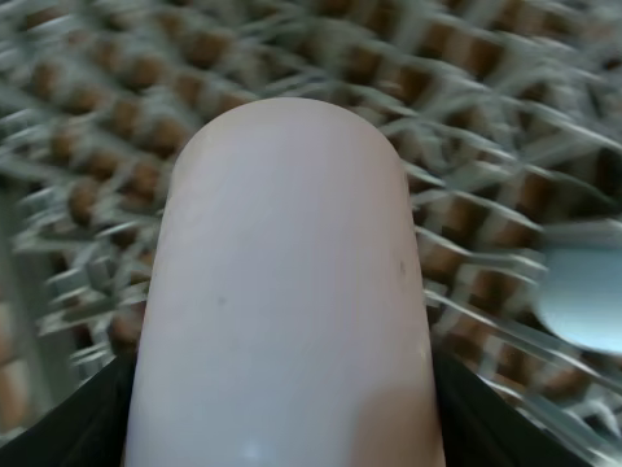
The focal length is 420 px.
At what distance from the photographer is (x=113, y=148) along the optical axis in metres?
0.311

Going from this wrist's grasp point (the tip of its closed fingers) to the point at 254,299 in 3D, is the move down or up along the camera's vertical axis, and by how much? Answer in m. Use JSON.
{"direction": "up", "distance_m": 0.023}

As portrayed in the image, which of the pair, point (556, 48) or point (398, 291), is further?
point (556, 48)

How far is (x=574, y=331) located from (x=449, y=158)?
0.135m

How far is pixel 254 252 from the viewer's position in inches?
3.16

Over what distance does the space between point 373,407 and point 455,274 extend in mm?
261

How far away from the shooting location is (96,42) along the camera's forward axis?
312 mm

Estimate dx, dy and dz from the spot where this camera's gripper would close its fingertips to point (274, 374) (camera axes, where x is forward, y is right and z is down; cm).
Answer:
(-2.3, 0.3, -1.0)

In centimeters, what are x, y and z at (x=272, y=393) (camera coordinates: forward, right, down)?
(7.1, -0.7, 2.7)

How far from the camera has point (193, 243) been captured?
86 mm

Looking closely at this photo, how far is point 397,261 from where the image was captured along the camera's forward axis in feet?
0.299

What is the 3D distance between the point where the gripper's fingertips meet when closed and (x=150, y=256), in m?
0.247

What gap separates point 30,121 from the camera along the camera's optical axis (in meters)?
0.308

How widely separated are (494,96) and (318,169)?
0.867ft

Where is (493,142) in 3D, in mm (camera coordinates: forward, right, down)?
(308, 127, -64)

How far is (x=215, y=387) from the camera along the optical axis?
7.1 centimetres

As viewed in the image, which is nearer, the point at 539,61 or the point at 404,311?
the point at 404,311

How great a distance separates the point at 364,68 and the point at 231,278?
27.8 cm

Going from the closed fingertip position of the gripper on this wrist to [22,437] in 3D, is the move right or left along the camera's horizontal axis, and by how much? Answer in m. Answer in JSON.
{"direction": "left", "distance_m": 0.032}

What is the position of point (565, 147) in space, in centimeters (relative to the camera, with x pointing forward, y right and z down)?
(30.7, 17.6, -6.0)

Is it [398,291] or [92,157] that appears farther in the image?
[92,157]

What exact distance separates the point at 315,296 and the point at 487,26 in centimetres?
30.7

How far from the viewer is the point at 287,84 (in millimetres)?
313

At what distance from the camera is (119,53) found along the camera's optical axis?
1.028ft

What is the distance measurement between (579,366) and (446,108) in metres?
0.205
